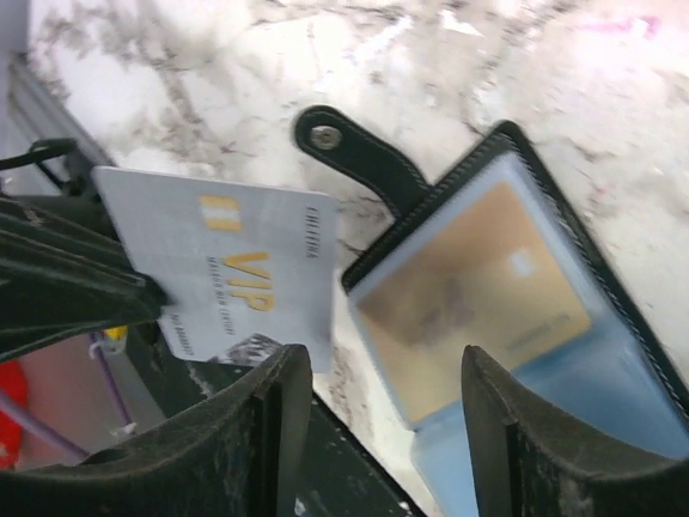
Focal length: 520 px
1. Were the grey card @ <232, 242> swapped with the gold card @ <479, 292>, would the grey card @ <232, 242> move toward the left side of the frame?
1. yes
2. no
2
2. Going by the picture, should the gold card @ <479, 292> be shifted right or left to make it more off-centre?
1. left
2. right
2
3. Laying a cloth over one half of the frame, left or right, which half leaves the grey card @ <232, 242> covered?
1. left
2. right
1
